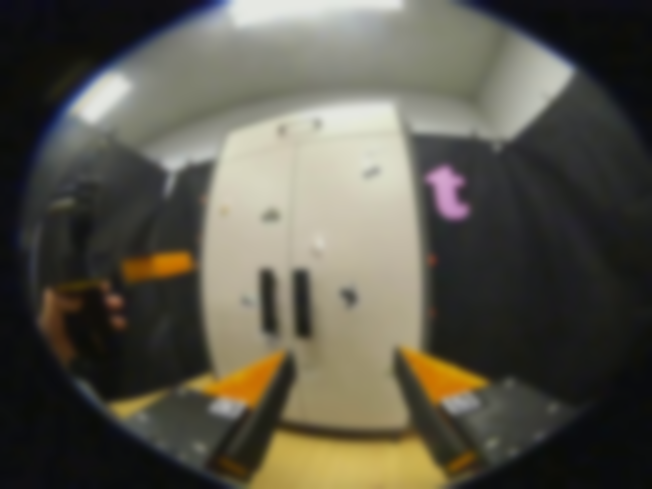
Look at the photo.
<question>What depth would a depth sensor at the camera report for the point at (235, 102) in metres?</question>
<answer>1.716</answer>
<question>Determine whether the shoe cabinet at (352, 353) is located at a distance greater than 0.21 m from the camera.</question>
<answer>Yes</answer>
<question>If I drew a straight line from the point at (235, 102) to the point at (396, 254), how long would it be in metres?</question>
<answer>2.489</answer>
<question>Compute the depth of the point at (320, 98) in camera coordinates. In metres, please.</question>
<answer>1.590</answer>
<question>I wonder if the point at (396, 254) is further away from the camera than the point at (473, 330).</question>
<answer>No</answer>
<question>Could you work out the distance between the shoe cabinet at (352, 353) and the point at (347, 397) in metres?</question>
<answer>0.128</answer>
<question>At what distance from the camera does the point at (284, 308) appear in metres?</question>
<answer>0.407</answer>
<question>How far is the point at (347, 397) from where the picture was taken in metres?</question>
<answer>0.344</answer>
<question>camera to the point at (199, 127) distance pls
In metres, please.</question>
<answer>1.825</answer>
